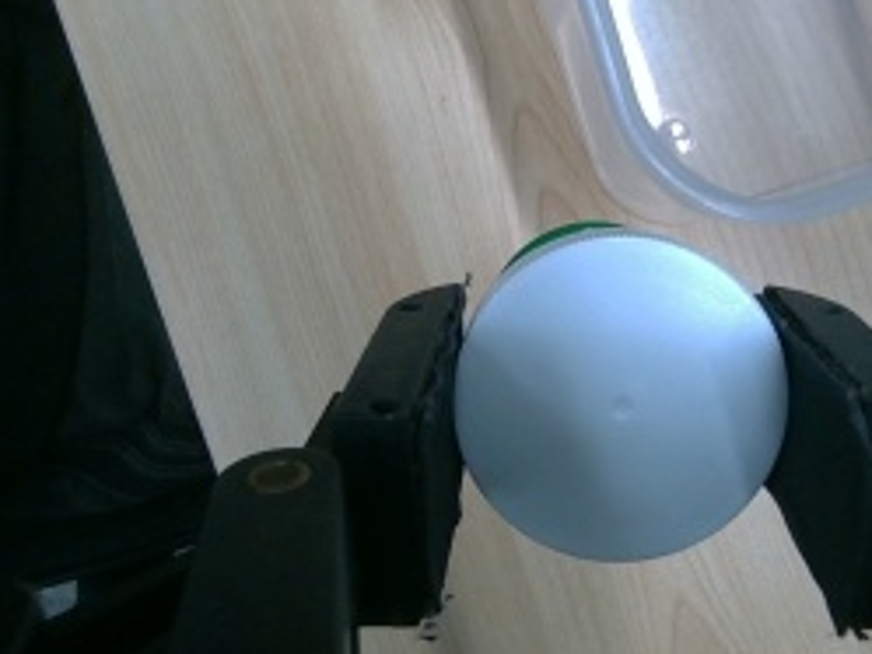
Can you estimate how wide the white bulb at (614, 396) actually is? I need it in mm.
38 millimeters
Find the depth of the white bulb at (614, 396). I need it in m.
0.084 meters
